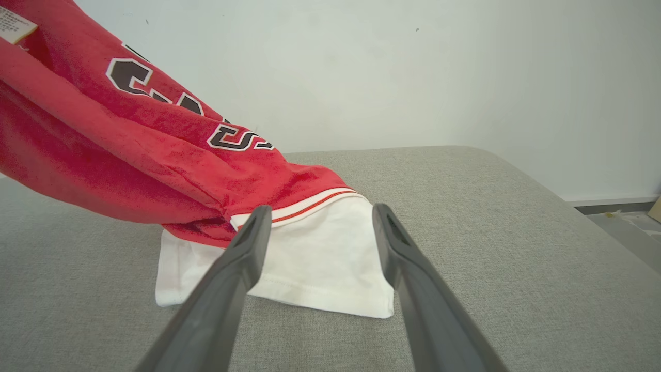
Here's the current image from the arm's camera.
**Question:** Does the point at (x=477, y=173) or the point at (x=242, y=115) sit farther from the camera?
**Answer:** the point at (x=242, y=115)

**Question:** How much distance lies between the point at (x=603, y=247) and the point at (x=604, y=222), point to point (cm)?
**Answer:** 77.9 cm

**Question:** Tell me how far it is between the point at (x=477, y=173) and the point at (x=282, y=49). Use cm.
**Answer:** 47.5 cm

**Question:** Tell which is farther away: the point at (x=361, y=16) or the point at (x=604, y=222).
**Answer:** the point at (x=604, y=222)

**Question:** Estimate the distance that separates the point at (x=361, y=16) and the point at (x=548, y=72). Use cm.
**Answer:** 47.4 cm

